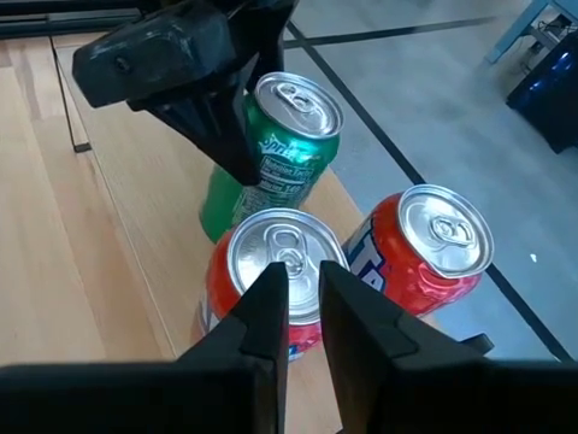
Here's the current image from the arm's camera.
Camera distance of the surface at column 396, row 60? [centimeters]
234.5
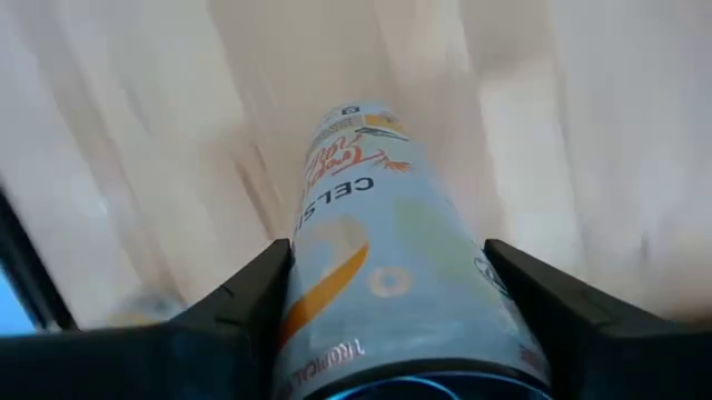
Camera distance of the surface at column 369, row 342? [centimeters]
6.1
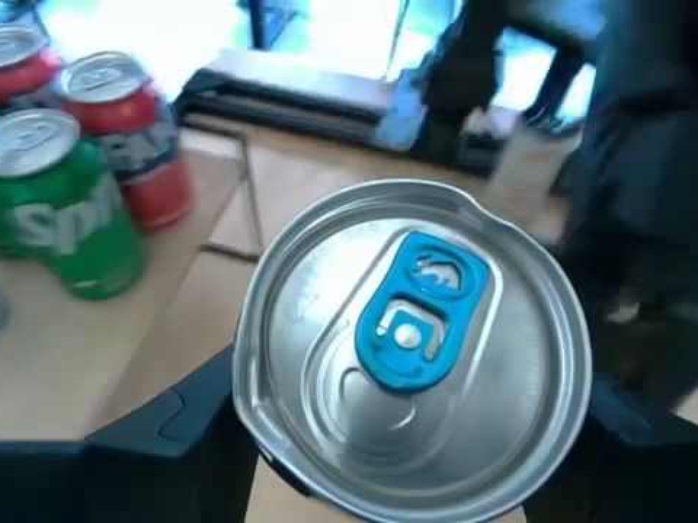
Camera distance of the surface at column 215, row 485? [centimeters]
6.8
